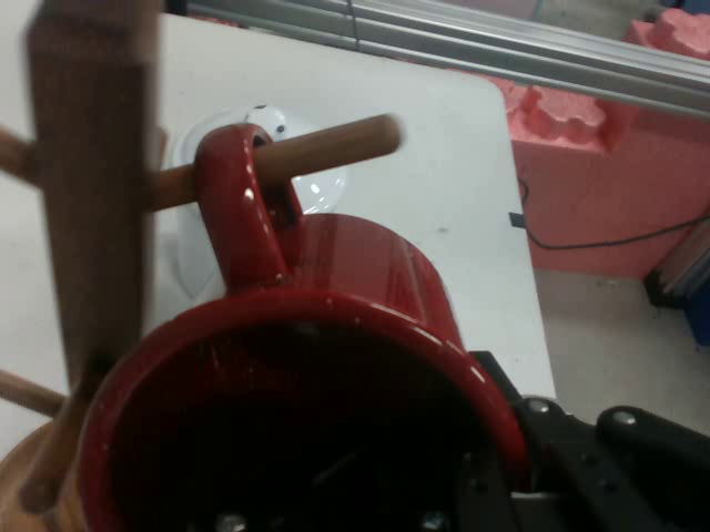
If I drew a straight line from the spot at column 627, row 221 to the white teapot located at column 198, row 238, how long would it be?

Somewhere around 108.7 cm.

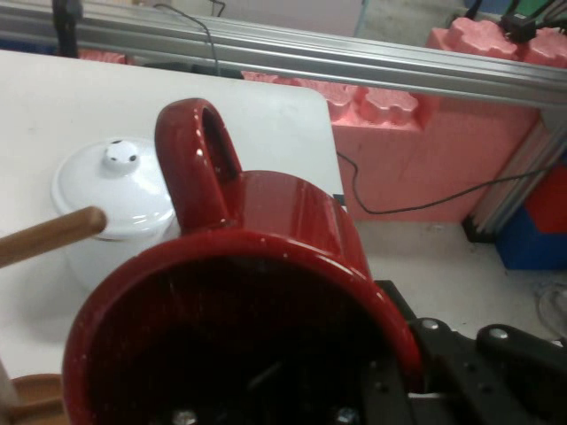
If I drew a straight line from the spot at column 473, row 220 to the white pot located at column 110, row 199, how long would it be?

Somewhere around 126.9 cm.

